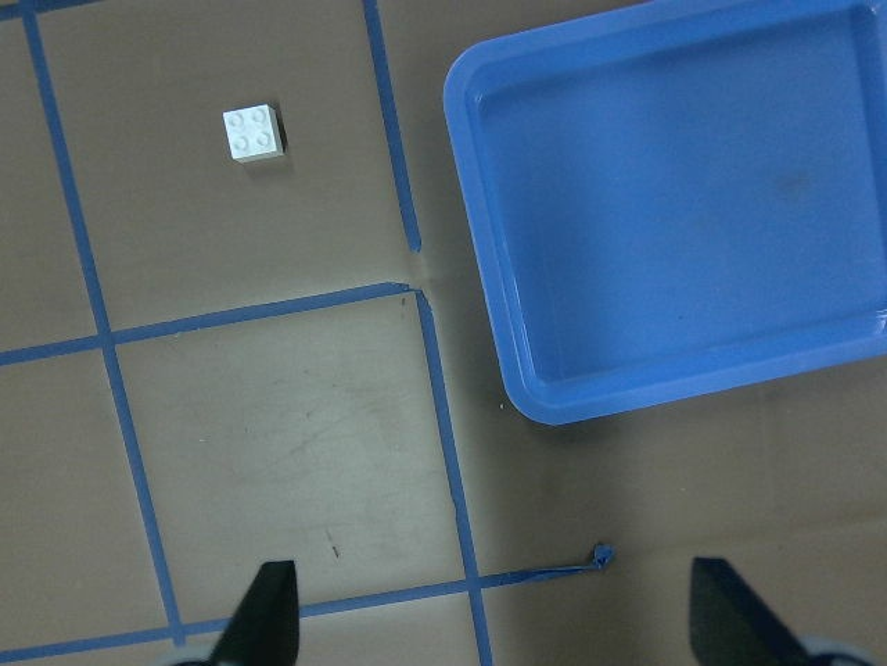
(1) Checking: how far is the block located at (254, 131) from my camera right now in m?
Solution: 0.444 metres
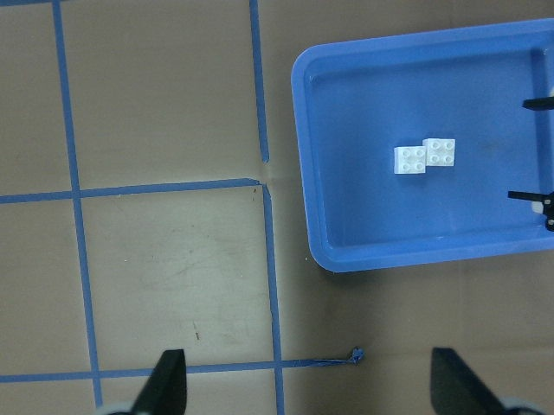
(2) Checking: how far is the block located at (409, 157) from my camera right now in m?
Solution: 0.476 metres
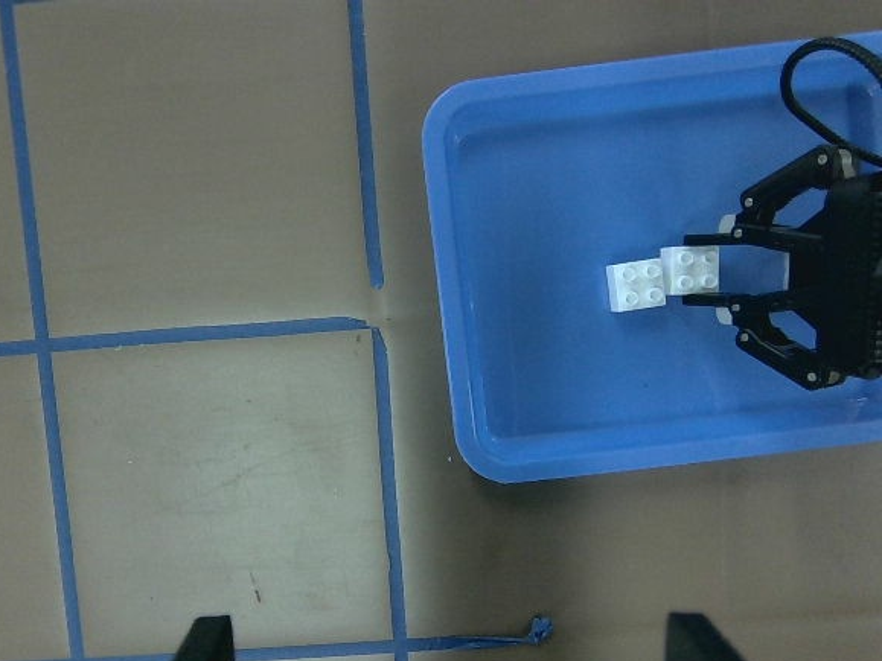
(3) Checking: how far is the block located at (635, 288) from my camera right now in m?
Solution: 0.474 metres
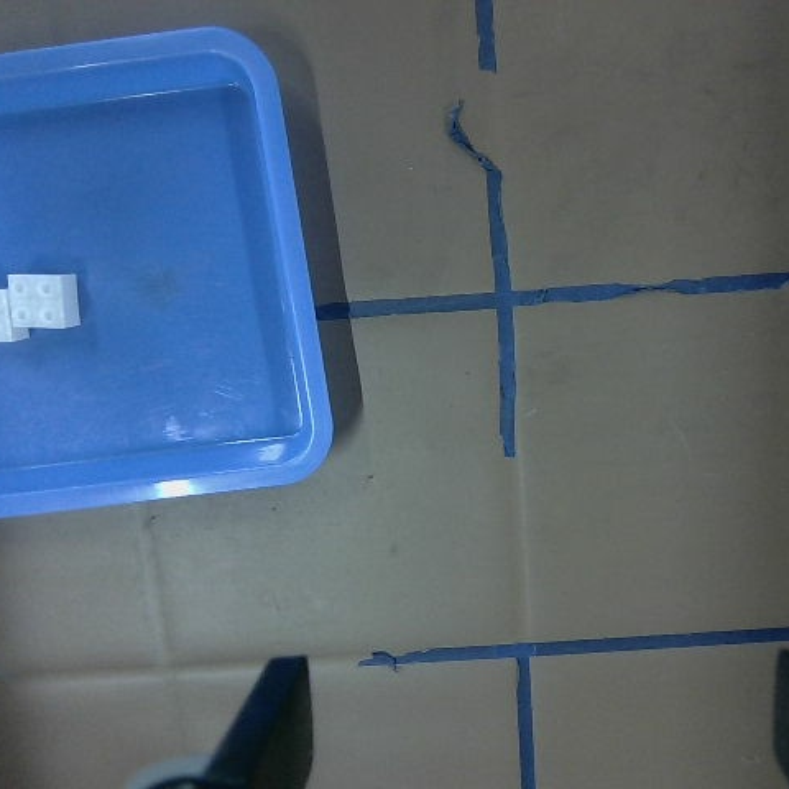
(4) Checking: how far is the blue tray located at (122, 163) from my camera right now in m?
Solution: 0.459 metres
